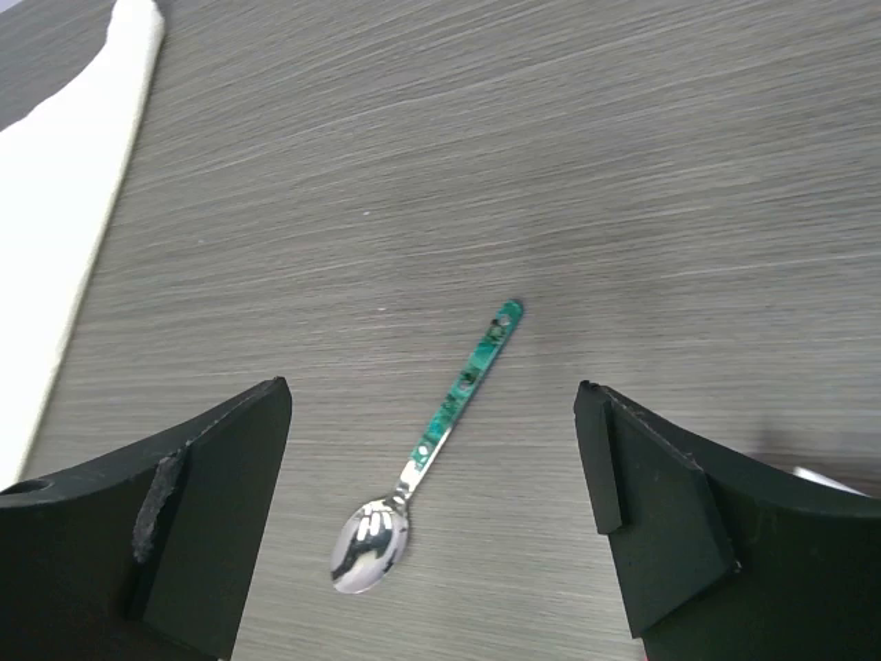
Does reaching the spoon seen at column 372, row 543 mean moving the hand left or right? Tell me briefly. -> My answer: left.
sideways move needed to align with the teal handle seen at column 505, row 320? Tell me briefly. -> 38 mm right, approximately.
How much approach distance remains between the fingertips and the spoon seen at column 372, row 543? Tell me briefly. -> The spoon seen at column 372, row 543 is 28 mm ahead.
fingertips to the teal handle seen at column 505, row 320, forward component along the tool axis only? Tell me briefly. -> Around 121 mm forward.
